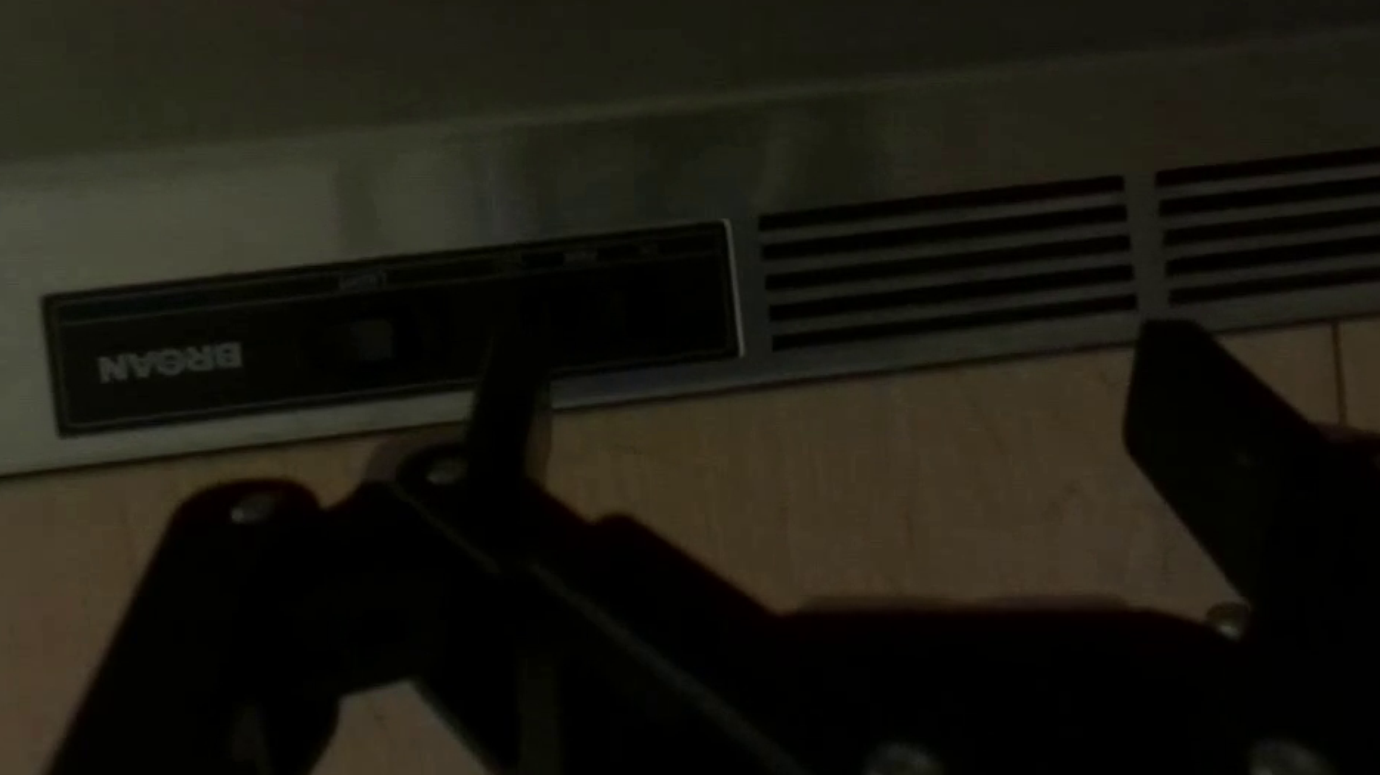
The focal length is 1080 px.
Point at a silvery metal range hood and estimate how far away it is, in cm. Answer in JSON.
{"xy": [1057, 15], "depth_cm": 21.8}
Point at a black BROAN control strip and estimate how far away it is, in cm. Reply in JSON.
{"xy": [216, 347], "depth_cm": 22.8}
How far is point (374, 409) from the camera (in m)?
0.231
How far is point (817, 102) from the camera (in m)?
0.231
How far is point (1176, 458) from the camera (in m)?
0.148
